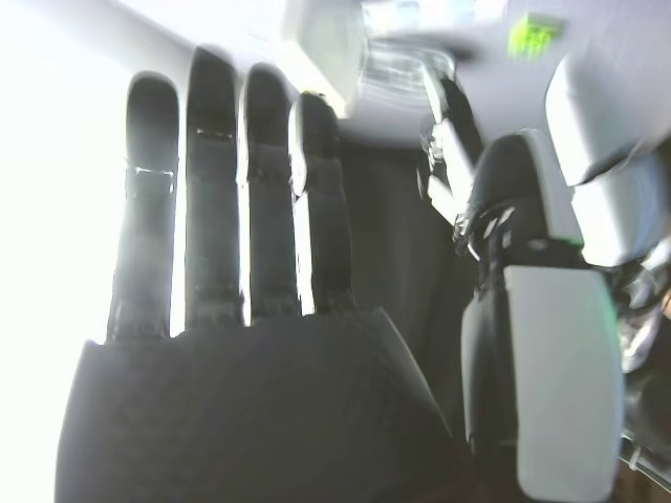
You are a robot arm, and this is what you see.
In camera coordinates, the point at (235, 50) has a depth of 43.0 cm.
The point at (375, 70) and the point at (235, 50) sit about 20.0 cm from each other.
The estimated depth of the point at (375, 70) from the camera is 36.5 cm.
